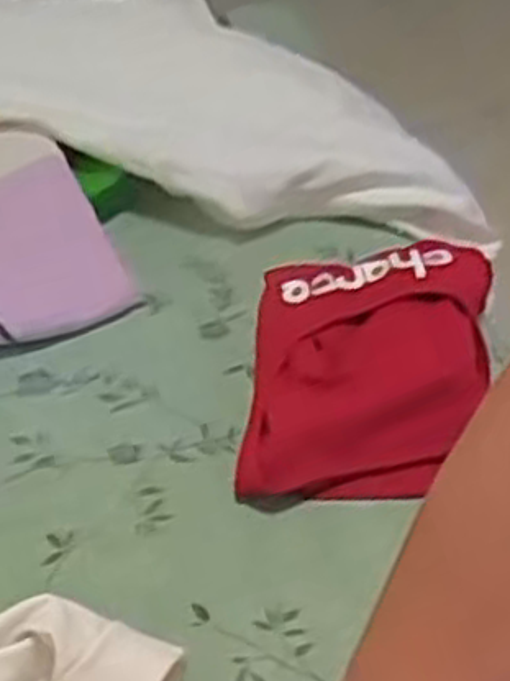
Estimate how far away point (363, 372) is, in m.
0.806
